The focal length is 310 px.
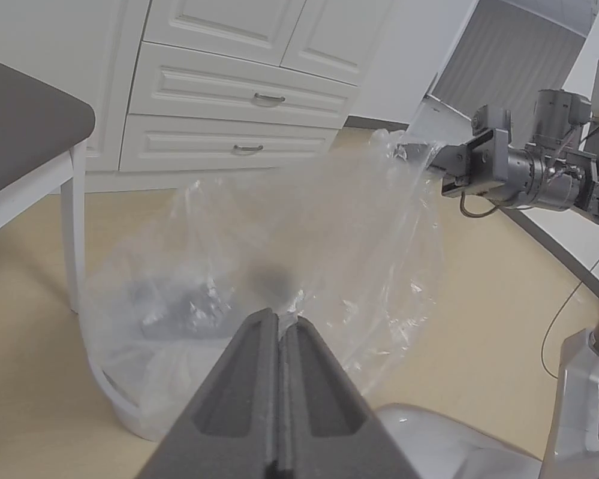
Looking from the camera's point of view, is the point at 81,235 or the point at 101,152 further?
the point at 101,152

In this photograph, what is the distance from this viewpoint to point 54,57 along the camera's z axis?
43.9 centimetres

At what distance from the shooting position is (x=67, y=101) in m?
0.283

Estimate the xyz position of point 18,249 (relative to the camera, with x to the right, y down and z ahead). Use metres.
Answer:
(-0.618, 0.060, 0.548)

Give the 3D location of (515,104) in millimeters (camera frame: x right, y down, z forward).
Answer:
(4330, -2385, 5022)

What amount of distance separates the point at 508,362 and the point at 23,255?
1.394 metres

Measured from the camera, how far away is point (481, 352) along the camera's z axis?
936 millimetres

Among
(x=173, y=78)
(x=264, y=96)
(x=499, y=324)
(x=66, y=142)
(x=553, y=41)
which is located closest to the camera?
(x=66, y=142)

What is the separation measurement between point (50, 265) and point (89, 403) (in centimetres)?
31.1

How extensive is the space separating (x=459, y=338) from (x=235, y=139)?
944 millimetres

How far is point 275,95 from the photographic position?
851mm

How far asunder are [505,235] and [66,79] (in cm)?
218.1

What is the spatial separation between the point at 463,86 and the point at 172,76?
6.887 metres

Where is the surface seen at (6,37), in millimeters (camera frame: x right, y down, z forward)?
(-559, -343, 349)

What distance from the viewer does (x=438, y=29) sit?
1.888 m

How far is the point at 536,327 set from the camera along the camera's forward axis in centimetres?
114.2

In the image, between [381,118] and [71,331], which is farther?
[381,118]

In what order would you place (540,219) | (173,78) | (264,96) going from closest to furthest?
1. (173,78)
2. (264,96)
3. (540,219)

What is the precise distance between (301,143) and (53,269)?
2.870 ft

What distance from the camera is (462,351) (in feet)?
3.004

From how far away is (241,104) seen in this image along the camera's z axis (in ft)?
2.653

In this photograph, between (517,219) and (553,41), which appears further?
(553,41)

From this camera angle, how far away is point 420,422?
413 mm
